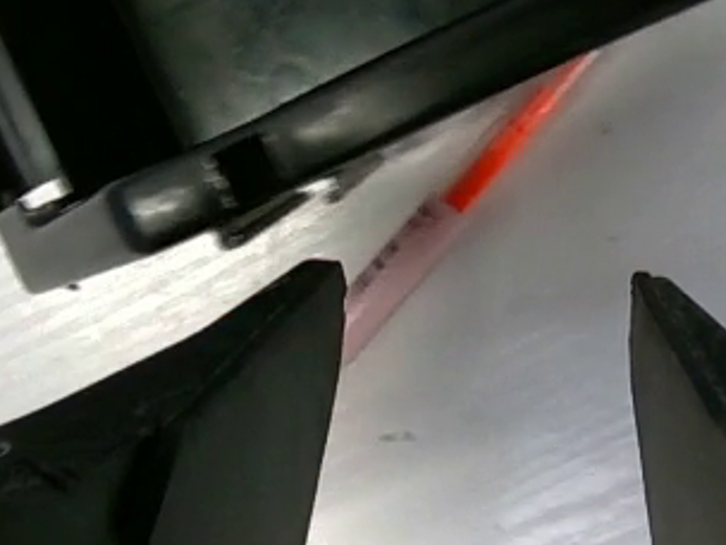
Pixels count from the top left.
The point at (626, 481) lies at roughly 0.197 m from the camera.
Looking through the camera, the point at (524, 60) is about 0.108 m away.
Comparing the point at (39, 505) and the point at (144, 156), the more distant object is the point at (144, 156).
